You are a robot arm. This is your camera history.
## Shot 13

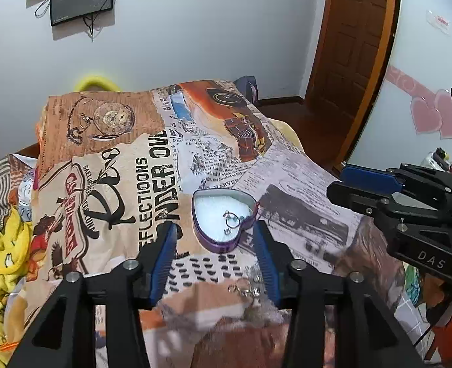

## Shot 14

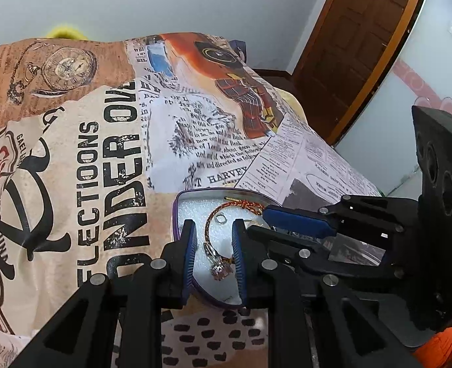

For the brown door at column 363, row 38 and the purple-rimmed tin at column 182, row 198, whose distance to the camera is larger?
brown door
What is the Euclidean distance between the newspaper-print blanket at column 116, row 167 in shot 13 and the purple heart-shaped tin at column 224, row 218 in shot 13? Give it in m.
0.211
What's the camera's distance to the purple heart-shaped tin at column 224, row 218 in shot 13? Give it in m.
0.291
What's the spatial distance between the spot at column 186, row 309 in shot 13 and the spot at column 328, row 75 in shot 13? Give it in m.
2.137
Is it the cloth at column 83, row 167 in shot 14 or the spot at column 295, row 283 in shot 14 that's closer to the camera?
spot at column 295, row 283 in shot 14
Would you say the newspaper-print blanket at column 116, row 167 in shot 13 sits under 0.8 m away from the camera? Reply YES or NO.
YES
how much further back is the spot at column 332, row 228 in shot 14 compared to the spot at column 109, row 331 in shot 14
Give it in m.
0.075
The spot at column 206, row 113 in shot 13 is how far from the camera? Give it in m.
0.624
